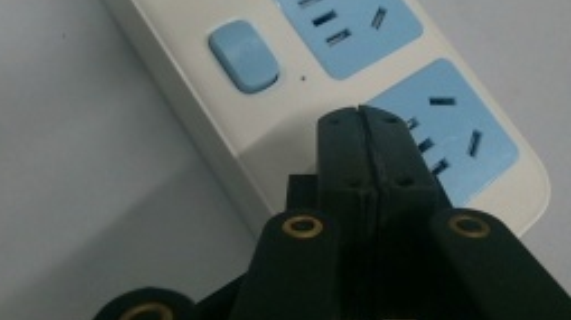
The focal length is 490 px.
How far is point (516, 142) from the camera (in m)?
0.13
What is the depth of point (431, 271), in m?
0.07
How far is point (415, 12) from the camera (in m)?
0.14
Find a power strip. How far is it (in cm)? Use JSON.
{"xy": [281, 30], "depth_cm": 12.7}
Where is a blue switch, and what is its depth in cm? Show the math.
Location: (236, 43)
Edges: (224, 25), (266, 88)
Size in the image = √((266 - 224)² + (88 - 25)²) = 76 px
Physical size ≈ 1.9 cm
Depth = focal length × physical size / size in the image = 490 × 1.9 / 76 = 12.2 cm
